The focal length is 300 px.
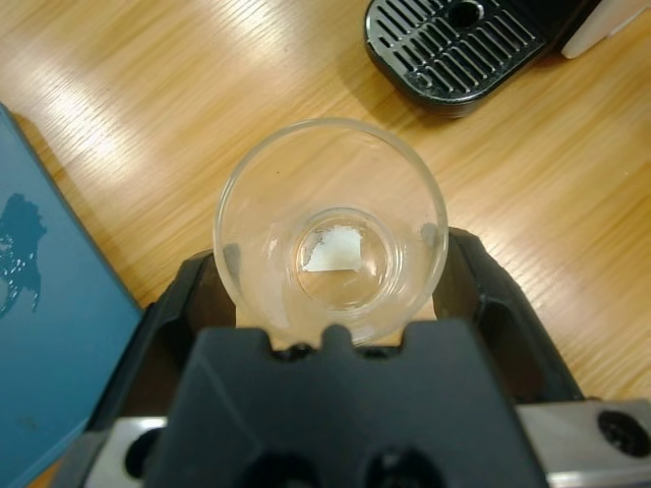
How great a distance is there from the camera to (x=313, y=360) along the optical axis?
5.4 cm

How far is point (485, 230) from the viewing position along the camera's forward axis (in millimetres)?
169

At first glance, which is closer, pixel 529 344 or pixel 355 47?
pixel 529 344

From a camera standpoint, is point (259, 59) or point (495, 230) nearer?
point (495, 230)

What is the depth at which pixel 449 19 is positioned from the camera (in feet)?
0.524

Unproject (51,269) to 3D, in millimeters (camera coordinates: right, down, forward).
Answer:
(-169, 4, 179)

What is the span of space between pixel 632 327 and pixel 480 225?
0.096 m

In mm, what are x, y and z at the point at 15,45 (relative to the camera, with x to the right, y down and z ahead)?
(-230, -159, 203)

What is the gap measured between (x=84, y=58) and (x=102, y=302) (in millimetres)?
166

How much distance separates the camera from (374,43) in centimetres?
16.1

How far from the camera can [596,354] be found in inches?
6.18

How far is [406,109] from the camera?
18.1 cm

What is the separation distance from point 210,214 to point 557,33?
0.692 ft

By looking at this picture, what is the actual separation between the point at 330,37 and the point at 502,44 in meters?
0.101

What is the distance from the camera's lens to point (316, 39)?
0.190m

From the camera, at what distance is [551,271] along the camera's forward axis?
0.164 metres

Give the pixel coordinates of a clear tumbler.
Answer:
(331, 229)

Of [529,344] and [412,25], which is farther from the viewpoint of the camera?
[412,25]
